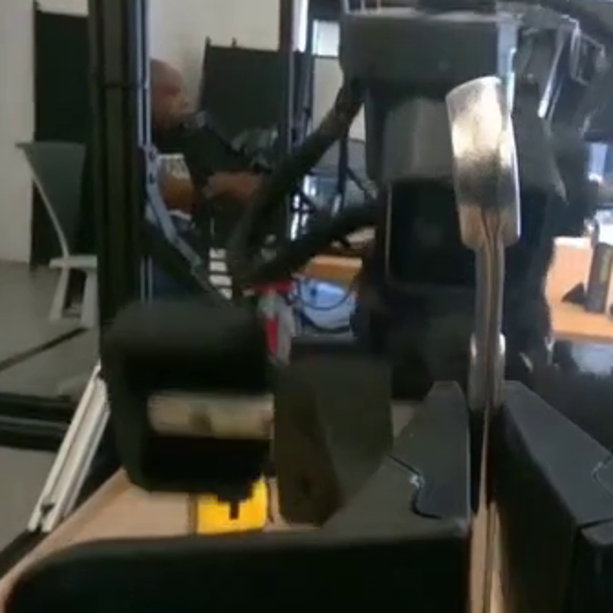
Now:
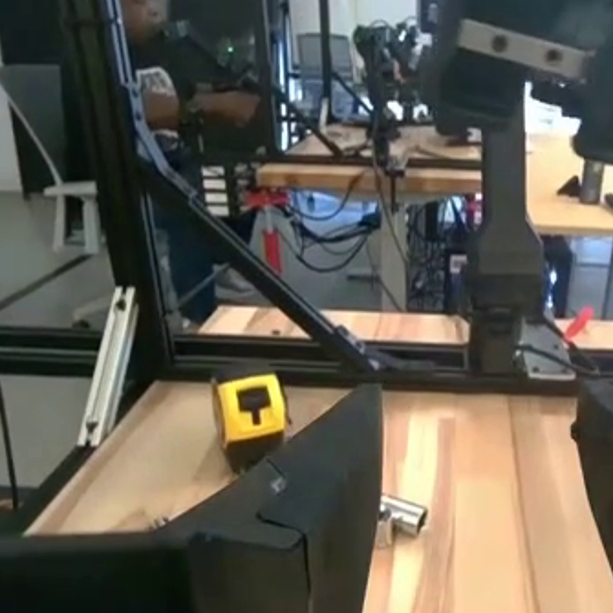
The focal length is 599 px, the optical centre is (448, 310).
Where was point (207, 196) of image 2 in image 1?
[212, 277]
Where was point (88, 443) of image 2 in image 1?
[40, 528]
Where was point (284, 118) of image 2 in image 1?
[296, 209]
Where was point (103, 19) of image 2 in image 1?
[130, 82]
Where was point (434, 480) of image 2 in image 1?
hidden
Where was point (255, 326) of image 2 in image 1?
hidden
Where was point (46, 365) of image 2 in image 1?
[11, 435]
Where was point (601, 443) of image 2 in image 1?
on the gripper
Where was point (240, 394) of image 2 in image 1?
hidden
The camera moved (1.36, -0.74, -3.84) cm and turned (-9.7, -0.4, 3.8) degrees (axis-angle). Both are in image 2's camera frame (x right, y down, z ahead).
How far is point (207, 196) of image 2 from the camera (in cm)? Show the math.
Same point in image 1: (212, 277)
Lens distortion: small
With the camera's turn undone = (212, 277) rotated by (9.7, 0.4, -3.8) degrees = (207, 190)
Disparity in y = 190 - 196 = -6 px, too small to triangulate
Depth by eye ~ 186.1 cm
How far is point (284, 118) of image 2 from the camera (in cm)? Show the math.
Same point in image 1: (296, 209)
Lens distortion: small
With the camera's turn undone = (296, 209) rotated by (9.7, 0.4, -3.8) degrees = (284, 112)
Disparity in y = 112 - 118 = -6 px, too small to triangulate
Depth by eye ~ 196.4 cm
